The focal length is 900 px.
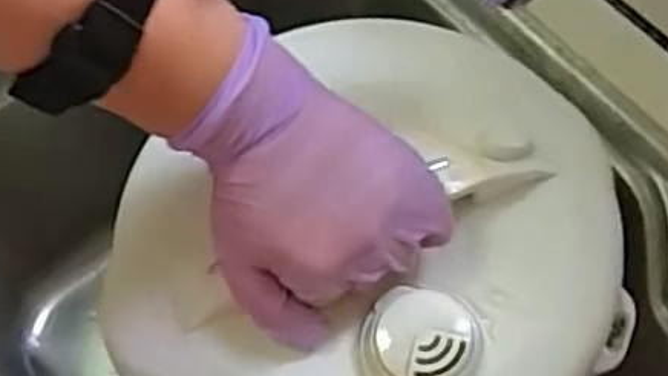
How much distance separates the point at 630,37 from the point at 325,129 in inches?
10.66

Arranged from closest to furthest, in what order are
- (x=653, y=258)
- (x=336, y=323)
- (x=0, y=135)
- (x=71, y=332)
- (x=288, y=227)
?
(x=288, y=227) < (x=336, y=323) < (x=653, y=258) < (x=0, y=135) < (x=71, y=332)

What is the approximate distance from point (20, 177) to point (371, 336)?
1.014ft

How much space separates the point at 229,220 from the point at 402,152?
8.1cm

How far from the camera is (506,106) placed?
1.504 ft

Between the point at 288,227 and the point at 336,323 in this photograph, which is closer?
the point at 288,227

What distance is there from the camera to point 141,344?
427 millimetres

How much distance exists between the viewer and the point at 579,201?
0.44 meters

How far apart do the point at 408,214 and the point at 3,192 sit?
1.080 ft

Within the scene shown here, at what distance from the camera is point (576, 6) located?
1.930 feet

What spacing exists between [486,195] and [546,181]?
0.099 ft

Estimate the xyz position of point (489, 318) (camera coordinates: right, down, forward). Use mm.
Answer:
(74, 62, 419)

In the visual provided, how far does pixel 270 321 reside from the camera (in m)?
0.40

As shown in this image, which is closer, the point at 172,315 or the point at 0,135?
the point at 172,315

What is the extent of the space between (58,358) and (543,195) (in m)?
0.41

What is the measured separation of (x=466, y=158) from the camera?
0.43m

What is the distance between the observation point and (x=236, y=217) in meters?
0.39

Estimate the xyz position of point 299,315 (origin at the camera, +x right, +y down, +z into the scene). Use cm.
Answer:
(-1.6, 5.8, 40.4)

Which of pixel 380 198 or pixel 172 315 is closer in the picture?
pixel 380 198

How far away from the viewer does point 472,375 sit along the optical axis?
403mm

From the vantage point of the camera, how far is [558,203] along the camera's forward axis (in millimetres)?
442

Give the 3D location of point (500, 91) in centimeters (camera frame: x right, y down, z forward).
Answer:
(8.6, -4.9, 46.9)

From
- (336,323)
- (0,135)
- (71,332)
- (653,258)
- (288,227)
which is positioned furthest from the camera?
(71,332)
